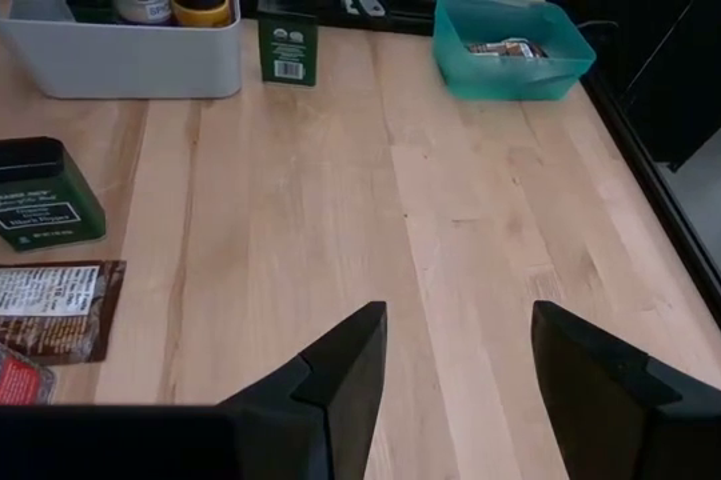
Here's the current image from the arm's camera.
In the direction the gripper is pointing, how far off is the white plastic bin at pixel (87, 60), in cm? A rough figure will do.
Approx. 31 centimetres
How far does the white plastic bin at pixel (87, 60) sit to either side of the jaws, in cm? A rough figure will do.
30 centimetres to the left
